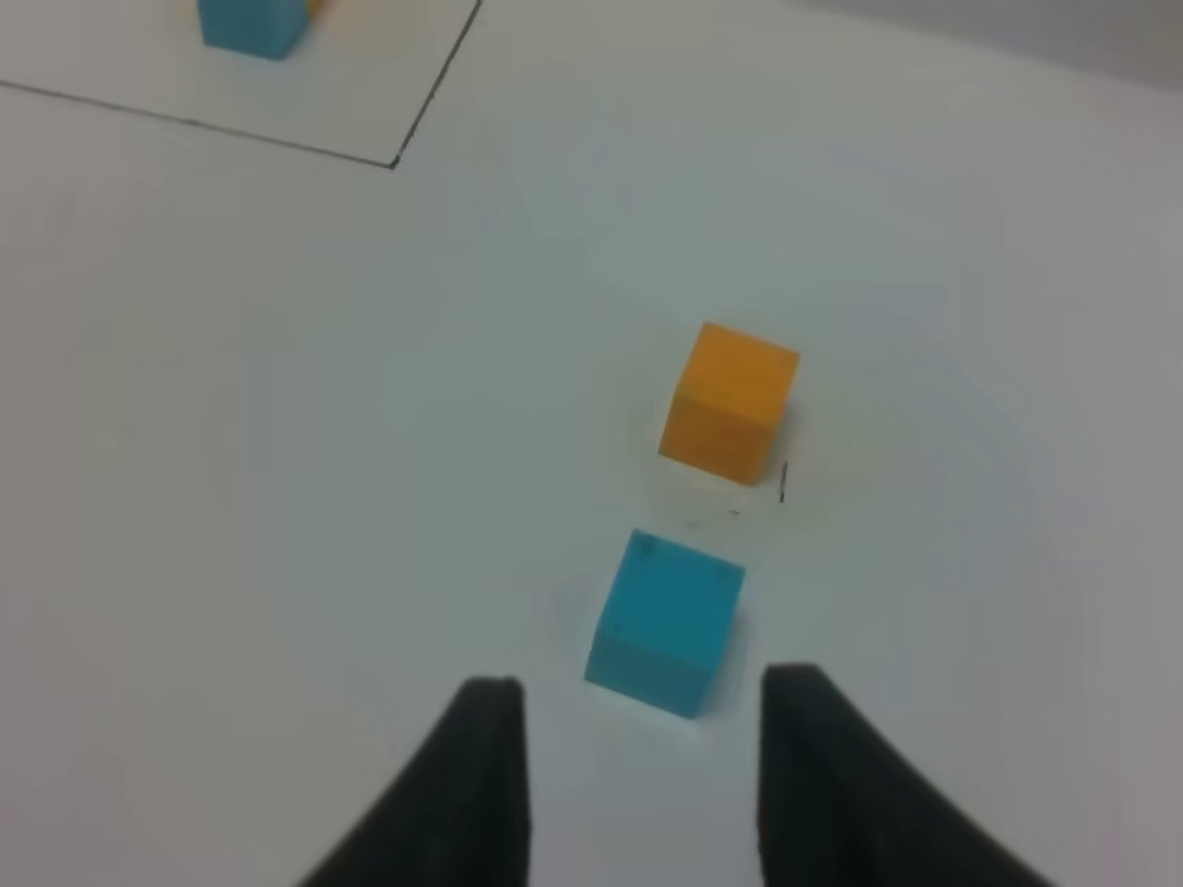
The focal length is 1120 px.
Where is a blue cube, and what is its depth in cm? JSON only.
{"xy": [666, 618], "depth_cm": 36.1}
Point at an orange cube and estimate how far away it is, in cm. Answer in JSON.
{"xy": [732, 401], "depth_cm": 41.9}
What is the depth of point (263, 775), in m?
0.352
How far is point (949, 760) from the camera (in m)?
0.385
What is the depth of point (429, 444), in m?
0.437
